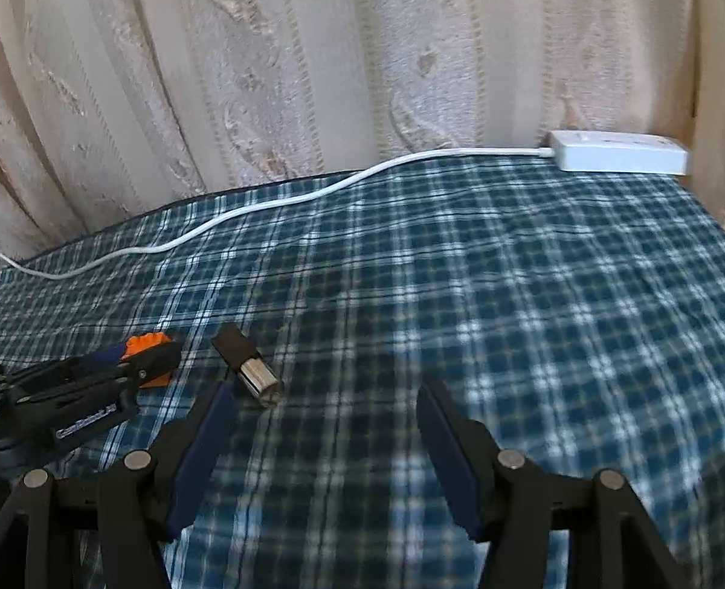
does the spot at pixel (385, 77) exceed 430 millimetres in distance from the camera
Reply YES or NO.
NO.

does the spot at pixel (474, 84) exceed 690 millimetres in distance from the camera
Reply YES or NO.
NO.

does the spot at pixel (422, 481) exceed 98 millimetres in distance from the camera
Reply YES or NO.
YES.

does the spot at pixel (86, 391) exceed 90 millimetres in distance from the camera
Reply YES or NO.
YES.

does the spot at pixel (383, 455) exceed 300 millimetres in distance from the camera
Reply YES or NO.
NO.

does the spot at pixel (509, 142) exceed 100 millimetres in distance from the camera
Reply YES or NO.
YES.

